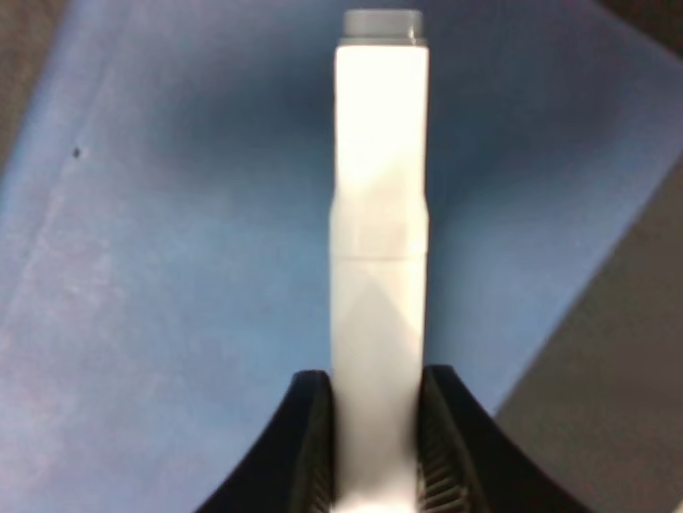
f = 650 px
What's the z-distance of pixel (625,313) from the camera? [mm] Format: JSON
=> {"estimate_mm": 192}
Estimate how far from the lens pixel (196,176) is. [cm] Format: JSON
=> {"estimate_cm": 16}
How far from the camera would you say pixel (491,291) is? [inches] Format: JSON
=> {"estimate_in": 7}
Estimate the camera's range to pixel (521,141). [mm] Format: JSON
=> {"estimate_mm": 167}
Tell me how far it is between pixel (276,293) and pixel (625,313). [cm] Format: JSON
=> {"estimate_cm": 10}
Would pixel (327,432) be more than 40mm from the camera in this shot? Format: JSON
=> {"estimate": true}
